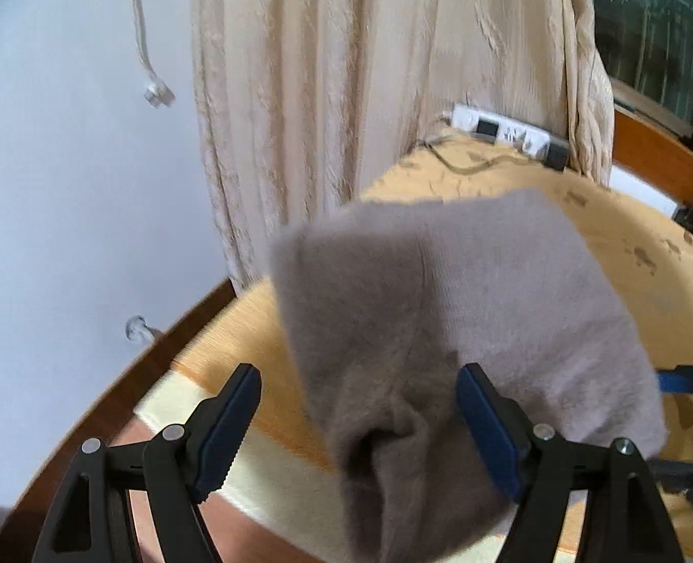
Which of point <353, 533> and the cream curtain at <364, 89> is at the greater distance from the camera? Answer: cream curtain at <364, 89>
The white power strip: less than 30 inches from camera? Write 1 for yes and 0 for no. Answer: 1
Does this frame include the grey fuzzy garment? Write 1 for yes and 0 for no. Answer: 1
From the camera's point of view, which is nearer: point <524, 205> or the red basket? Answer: not found
